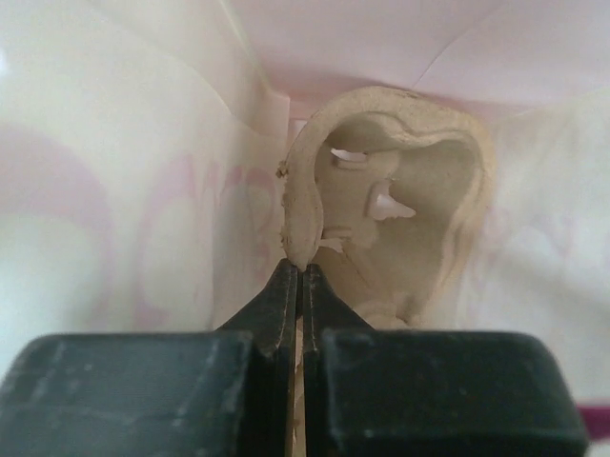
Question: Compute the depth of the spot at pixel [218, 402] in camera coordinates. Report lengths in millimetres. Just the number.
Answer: 32

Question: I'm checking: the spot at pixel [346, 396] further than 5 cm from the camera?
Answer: Nope.

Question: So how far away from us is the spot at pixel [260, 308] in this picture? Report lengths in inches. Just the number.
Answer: 3.7

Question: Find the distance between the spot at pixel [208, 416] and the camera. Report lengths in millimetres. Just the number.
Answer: 30

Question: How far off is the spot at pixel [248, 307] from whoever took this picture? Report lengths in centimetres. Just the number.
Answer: 9.6

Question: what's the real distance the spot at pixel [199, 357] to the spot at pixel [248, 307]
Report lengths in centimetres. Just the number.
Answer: 6.4

